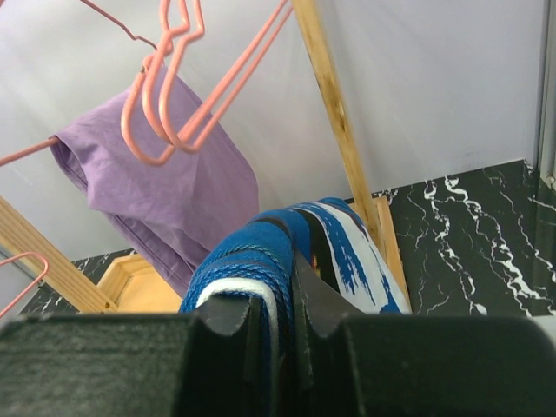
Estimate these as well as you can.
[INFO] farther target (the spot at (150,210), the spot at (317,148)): the spot at (317,148)
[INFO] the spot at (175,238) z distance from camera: 30.4cm
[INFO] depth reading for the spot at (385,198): 54.1cm
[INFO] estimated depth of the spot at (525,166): 55.6cm
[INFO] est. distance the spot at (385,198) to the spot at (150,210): 38.0cm
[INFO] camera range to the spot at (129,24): 50.3cm
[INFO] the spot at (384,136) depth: 57.6cm
